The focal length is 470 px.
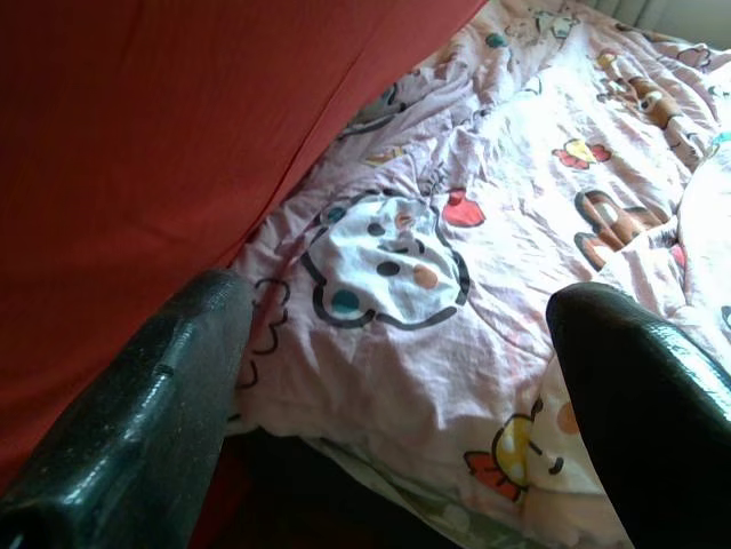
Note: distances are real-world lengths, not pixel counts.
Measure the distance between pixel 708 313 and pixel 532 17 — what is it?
98.9 centimetres

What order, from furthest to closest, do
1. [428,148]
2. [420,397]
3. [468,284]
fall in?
[428,148] → [468,284] → [420,397]

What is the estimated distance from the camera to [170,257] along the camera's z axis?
0.217 meters

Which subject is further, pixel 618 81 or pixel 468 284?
pixel 618 81

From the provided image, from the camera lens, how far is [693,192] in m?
0.636

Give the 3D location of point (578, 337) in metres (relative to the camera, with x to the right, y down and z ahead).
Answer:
(0.041, 0.012, 0.088)

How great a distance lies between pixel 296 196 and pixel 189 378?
1.708 ft

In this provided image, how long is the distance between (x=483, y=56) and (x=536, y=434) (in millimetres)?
734

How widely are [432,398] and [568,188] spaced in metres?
0.402

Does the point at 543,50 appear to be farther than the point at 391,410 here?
Yes

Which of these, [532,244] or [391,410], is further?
[532,244]

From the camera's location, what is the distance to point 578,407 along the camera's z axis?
8.8 centimetres

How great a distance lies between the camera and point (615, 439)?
7.6 centimetres

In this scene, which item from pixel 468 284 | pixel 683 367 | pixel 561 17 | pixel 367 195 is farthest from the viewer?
pixel 561 17

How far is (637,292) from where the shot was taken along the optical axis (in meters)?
0.463

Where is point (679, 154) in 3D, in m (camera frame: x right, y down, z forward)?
(0.537, -0.205, 0.784)

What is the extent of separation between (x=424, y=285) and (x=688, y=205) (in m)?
0.413

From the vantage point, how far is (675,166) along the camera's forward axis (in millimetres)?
743

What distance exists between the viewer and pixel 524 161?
25.84 inches

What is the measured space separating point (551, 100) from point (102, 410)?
2.919ft

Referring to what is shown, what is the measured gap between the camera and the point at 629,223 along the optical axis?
0.609 meters

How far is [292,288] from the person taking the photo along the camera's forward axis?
1.511 ft

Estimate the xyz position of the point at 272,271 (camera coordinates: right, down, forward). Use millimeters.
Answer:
(-101, -2, 488)
